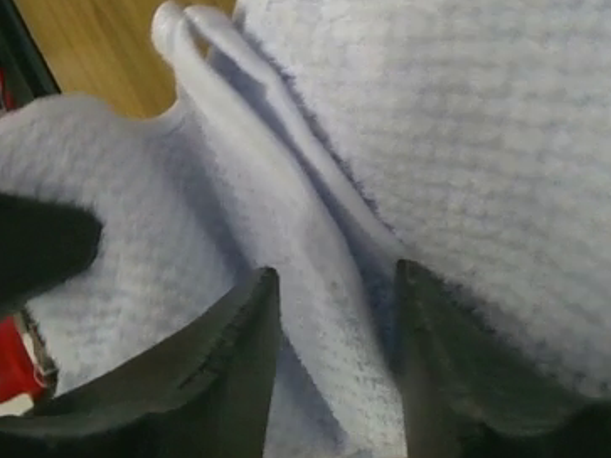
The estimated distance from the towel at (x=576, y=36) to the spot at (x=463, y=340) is 4.7 cm.
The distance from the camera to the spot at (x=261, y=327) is 12.7 cm.
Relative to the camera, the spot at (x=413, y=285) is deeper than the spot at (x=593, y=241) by 2.6 cm.
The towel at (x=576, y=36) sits 9.2 cm from the camera.
